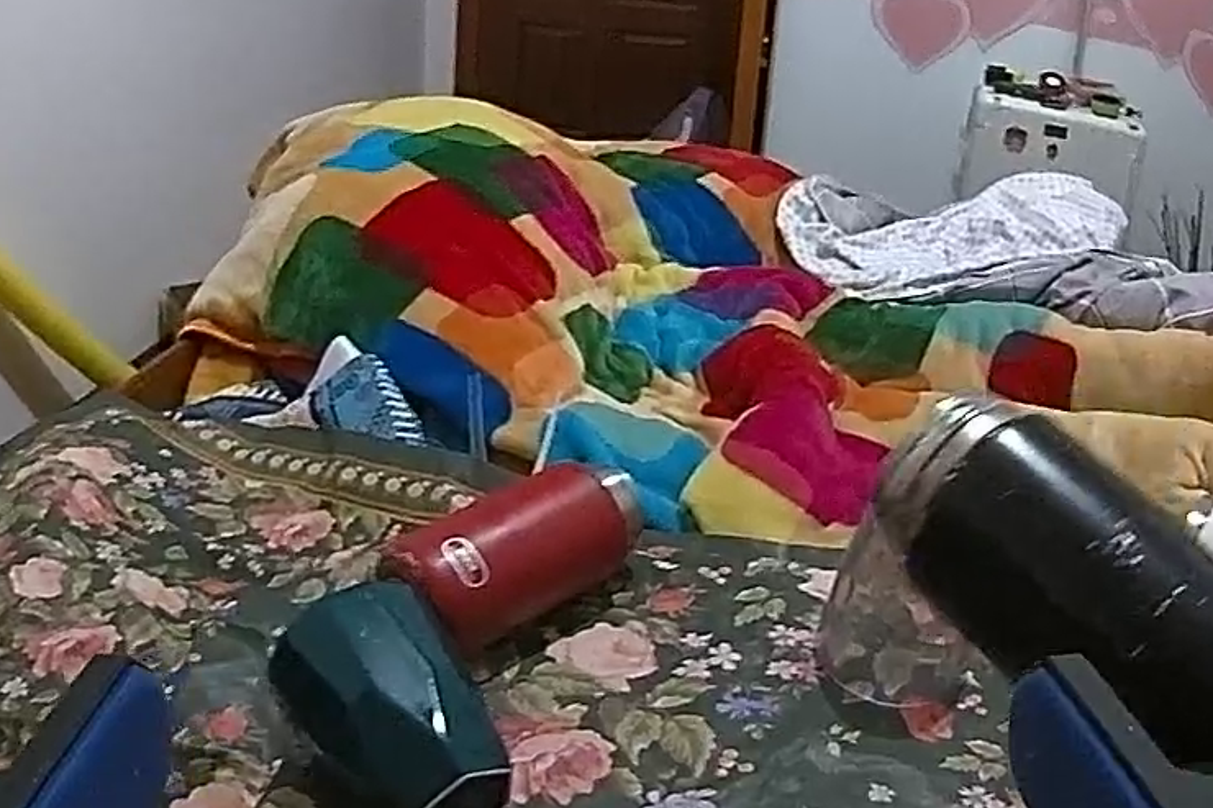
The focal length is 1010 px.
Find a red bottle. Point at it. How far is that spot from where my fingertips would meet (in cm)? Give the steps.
Where the fingertips would meet: pixel (588, 642), depth ≈ 13.1 cm
Red bottle: pixel (517, 554), depth ≈ 43.7 cm
Forward = object depth - fingertip depth = 43.7 - 13.1 = 30.6 cm
Right of the fingertips ≈ -3.2 cm
Down from the fingertips ≈ 4.2 cm
Distance = √(forward² + right² + down²) = √(30.6² + (-3.2)² + 4.2²) = 31.1 cm
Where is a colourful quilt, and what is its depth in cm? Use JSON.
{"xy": [640, 292], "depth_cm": 106.0}
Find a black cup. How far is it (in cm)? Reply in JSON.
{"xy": [1099, 587], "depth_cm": 22.0}
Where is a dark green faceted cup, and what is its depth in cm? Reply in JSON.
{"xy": [394, 718], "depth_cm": 33.5}
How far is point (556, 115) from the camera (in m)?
3.00
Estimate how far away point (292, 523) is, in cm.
66.1
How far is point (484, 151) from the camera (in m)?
1.03
